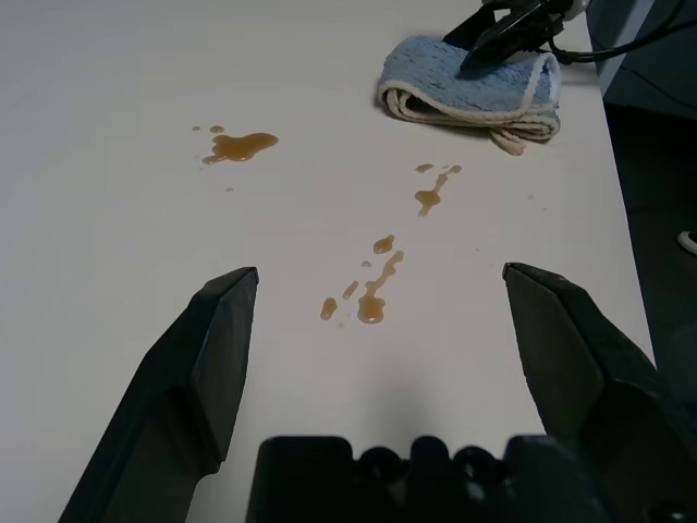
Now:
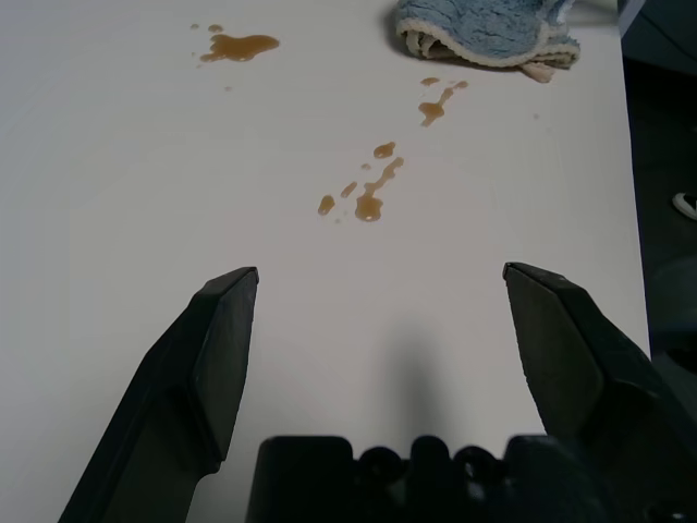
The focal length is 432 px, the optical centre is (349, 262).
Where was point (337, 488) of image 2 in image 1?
on the gripper
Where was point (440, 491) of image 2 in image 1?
on the gripper
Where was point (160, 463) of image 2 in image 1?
on the gripper
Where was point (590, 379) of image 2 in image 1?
on the gripper
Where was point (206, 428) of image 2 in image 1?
on the gripper
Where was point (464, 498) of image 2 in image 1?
on the gripper
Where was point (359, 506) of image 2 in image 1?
on the gripper
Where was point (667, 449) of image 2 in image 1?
on the gripper
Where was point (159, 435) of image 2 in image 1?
on the gripper
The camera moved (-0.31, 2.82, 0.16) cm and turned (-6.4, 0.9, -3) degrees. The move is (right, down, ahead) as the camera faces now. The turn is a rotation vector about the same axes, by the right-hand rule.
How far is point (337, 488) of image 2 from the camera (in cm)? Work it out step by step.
In image 1: it moves with the camera, so can't triangulate
Depth by eye ≈ 6.0 cm
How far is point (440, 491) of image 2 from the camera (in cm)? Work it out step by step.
In image 1: it moves with the camera, so can't triangulate
Depth by eye ≈ 5.8 cm
